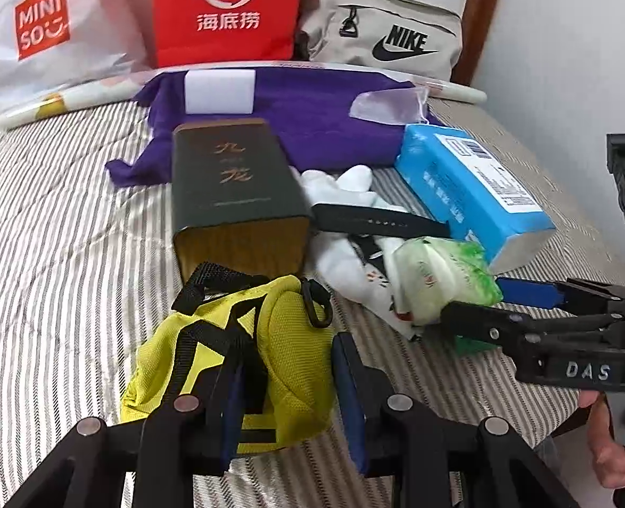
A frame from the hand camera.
Operator: Give me the range from the camera to point [29, 224]. Use mm. Answer in JSON.
Robot: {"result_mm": 211}
Operator: From the camera's point of view, which is nearer: point [459, 105] or point [423, 219]? Answer in JSON.
Robot: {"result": "point [423, 219]"}
Operator: How far is point [361, 344] from me, looking through this camera, in mm? Answer in JSON.
Robot: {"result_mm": 201}
Operator: What is the distance between the camera and point [205, 125], in mm? Answer in JSON.
Robot: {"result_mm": 227}
